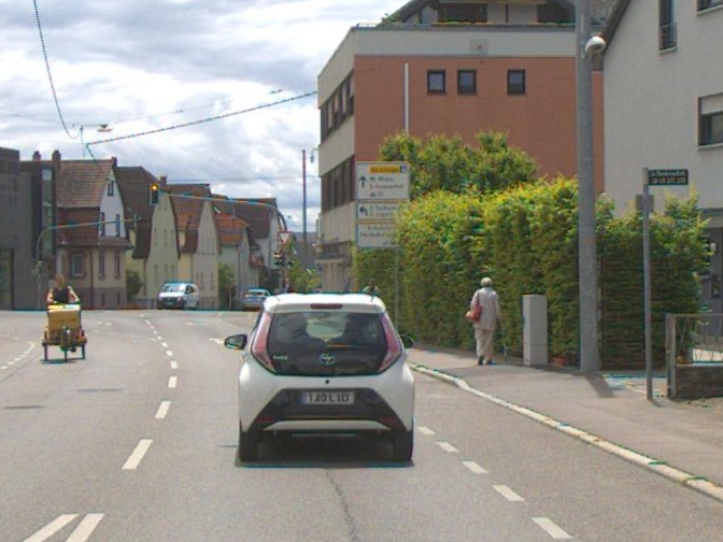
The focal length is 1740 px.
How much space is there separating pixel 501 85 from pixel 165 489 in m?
52.2

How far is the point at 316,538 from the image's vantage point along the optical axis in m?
10.8

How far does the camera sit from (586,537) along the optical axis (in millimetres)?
10852

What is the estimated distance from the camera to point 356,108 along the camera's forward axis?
64085mm

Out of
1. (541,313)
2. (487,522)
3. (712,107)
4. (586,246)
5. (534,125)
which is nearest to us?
(487,522)

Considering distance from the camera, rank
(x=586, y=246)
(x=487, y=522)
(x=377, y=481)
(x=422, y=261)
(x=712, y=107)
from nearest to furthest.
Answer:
1. (x=487, y=522)
2. (x=377, y=481)
3. (x=586, y=246)
4. (x=712, y=107)
5. (x=422, y=261)

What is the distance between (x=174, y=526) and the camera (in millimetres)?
11359

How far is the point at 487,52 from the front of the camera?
212 ft

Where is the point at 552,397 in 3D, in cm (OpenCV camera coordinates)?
(270, 171, 2442)

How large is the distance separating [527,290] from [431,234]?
23.5ft

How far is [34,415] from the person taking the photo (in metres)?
21.9

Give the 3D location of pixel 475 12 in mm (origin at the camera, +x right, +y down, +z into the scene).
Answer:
(4444, -9632, 67957)

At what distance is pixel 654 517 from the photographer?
1175 cm

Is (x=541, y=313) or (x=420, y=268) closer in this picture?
(x=541, y=313)

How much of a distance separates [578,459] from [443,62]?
49.3 m

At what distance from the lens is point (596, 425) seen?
1938cm

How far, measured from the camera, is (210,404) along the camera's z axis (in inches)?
932

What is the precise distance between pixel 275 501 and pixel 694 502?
3.08 metres

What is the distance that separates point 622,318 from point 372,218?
19.0m

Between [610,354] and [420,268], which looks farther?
[420,268]

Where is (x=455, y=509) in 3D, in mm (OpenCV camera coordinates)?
(670, 1623, 12370)

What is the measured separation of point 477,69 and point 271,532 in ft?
178

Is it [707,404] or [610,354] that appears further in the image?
[610,354]
